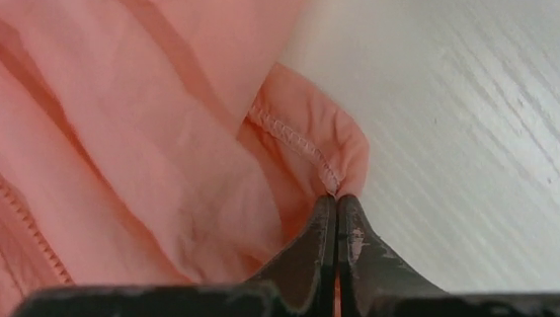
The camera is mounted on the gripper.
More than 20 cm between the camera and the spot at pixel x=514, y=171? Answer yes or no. No
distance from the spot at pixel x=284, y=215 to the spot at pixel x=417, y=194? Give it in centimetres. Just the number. 4.7
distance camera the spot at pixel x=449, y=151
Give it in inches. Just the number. 5.7
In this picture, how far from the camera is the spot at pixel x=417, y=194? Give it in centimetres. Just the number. 14.9
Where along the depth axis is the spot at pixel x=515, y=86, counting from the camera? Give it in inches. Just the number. 5.4
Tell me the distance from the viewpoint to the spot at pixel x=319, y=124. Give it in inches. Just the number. 5.9
